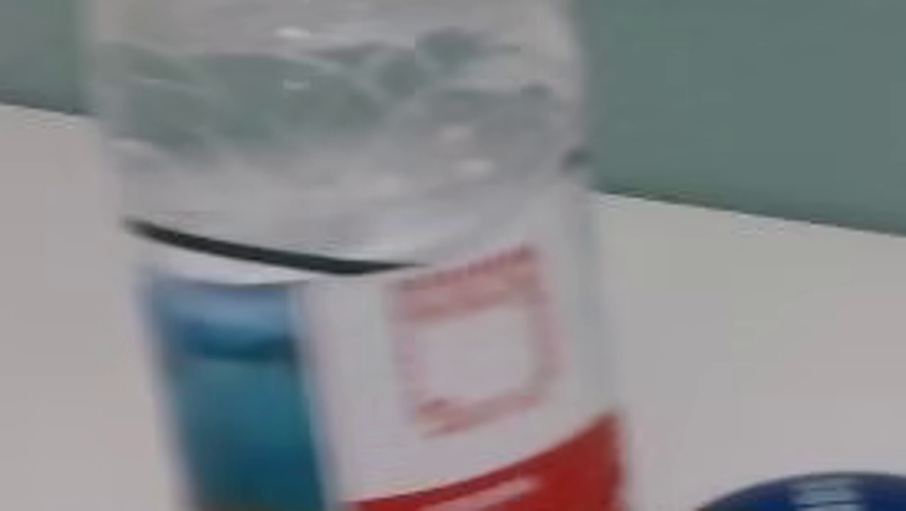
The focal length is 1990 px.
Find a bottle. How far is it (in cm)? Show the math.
Position in the image: (331, 24)
Opposite edges: (113, 165), (582, 118)
Apparent size = √((582 − 113)² + (165 − 118)²) = 471 px
Real size ≈ 6.0 cm
Depth = focal length × real size ÷ apparent size = 1990 × 6.0 ÷ 471 = 25.4 cm
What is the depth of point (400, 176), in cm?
24.7
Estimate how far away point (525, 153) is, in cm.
25.6
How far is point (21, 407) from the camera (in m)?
0.54
